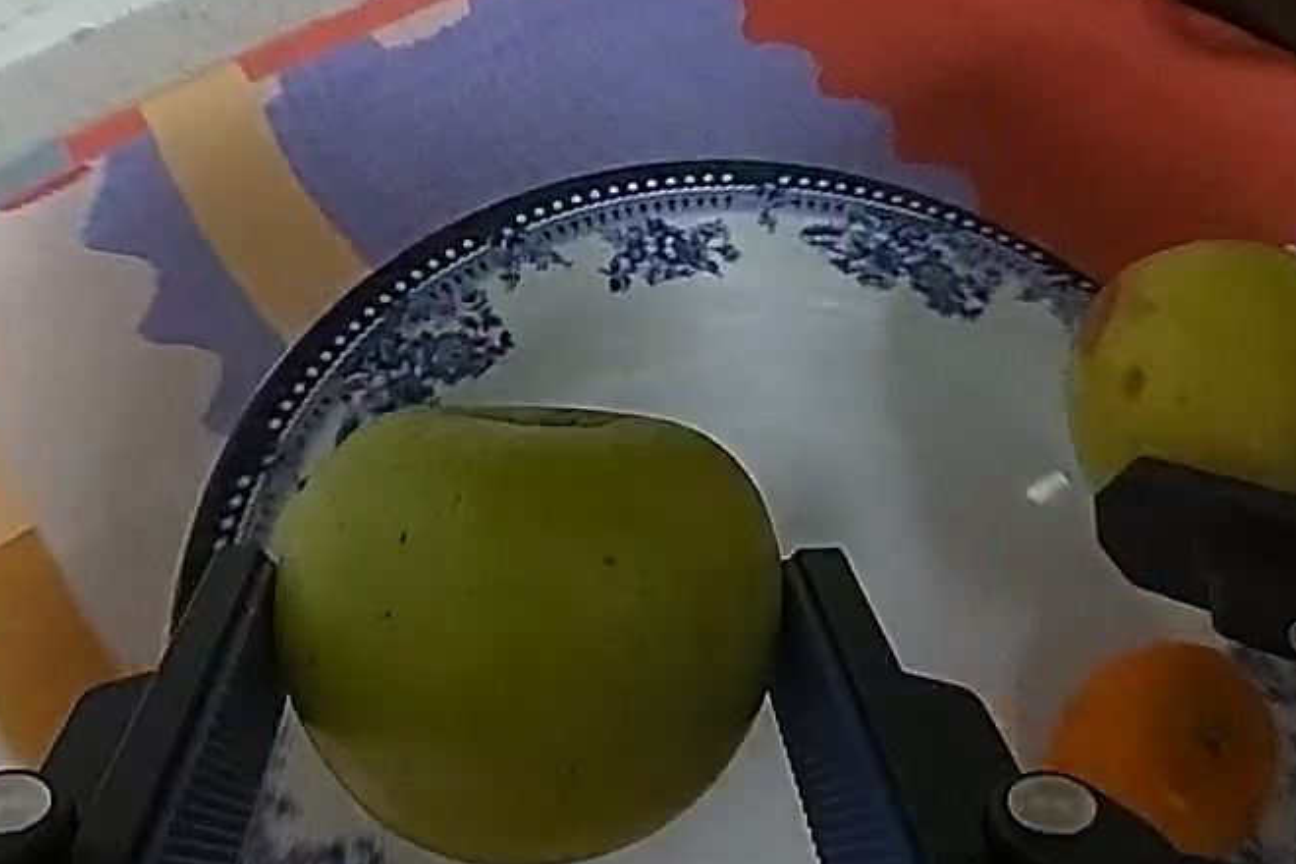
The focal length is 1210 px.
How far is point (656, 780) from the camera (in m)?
0.097
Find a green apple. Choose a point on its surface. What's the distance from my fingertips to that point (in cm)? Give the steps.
Where the fingertips would meet: at (523, 584), depth ≈ 13.1 cm
Green apple: at (523, 605), depth ≈ 9.2 cm
Ahead = object depth − fingertip depth = 9.2 − 13.1 = -3.9 cm
Right of the fingertips ≈ 0.0 cm
Down from the fingertips ≈ -0.8 cm
Total distance = √(ahead² + right² + down²) = √((-3.9)² + 0.0² + (-0.8)²) = 4.0 cm
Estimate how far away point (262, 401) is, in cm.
21.7
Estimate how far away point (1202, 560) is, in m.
0.128
